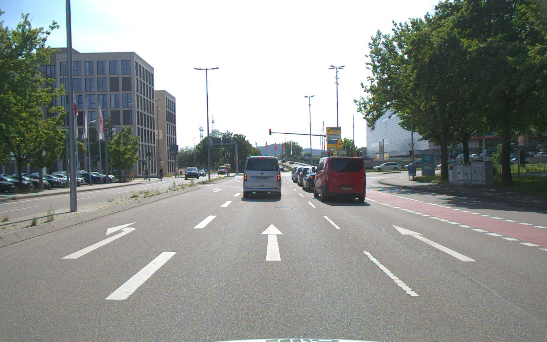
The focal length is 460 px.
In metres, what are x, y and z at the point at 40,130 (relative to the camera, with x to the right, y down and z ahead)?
(-15.90, -2.42, 30.86)

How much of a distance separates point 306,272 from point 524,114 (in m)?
29.5

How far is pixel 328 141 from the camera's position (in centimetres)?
6218

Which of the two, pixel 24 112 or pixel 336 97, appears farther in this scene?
pixel 336 97

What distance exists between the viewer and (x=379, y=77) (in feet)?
131

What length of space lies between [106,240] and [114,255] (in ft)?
6.01

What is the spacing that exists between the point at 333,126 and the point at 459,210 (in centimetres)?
4641

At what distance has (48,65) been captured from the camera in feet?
94.2

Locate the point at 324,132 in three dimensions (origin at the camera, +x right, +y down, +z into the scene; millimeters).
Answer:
(6329, -4547, 61884)

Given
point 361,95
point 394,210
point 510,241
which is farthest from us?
point 361,95

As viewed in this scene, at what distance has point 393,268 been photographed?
705 cm

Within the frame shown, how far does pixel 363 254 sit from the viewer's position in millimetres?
8014

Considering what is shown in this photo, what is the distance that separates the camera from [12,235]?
352 inches

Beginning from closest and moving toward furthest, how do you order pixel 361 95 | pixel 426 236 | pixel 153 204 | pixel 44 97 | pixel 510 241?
pixel 510 241 → pixel 426 236 → pixel 153 204 → pixel 44 97 → pixel 361 95

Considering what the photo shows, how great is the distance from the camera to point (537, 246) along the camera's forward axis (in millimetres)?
8962

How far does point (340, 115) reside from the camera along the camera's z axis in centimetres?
6185

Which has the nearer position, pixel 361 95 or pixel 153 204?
pixel 153 204

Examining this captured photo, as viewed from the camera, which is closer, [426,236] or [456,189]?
[426,236]

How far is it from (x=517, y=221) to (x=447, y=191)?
14186 mm

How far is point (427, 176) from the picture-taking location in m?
43.5

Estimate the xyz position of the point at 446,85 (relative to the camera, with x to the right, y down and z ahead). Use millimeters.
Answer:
(10353, -4863, 28189)

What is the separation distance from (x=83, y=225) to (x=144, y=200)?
21.8 ft

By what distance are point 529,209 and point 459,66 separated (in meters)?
10.9
